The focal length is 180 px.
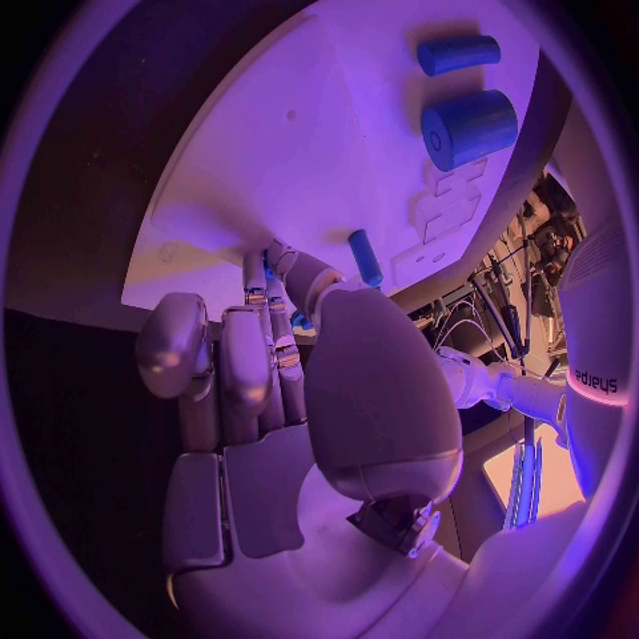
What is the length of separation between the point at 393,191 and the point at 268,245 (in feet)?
0.35

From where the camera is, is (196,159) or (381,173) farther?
(381,173)

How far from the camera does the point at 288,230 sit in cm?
12.2

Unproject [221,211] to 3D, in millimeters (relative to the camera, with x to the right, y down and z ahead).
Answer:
(-54, -50, 89)

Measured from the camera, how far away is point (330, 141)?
3.03 inches

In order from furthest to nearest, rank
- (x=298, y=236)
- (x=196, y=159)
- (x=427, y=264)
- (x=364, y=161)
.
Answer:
(x=427, y=264), (x=298, y=236), (x=364, y=161), (x=196, y=159)

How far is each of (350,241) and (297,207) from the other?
0.05 metres

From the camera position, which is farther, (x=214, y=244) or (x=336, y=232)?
(x=336, y=232)

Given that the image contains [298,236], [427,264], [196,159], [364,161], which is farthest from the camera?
[427,264]

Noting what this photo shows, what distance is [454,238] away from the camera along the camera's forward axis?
21.6 centimetres

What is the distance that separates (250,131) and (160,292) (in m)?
0.15

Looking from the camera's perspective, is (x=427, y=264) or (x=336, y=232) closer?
(x=336, y=232)

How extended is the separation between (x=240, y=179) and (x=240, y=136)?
0.02 meters

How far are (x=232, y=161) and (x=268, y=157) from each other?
0.059 ft

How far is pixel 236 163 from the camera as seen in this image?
7.1 cm

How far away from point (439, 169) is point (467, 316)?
1670 mm

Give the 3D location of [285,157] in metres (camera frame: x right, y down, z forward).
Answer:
(-0.015, -0.066, 0.078)

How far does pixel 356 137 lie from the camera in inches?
3.17

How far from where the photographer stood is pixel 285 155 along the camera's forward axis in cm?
7.7

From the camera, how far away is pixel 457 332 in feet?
4.02

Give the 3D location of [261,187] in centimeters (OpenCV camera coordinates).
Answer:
(-2.9, -5.8, 8.7)

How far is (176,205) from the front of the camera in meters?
0.07

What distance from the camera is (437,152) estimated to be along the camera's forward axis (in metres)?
0.07
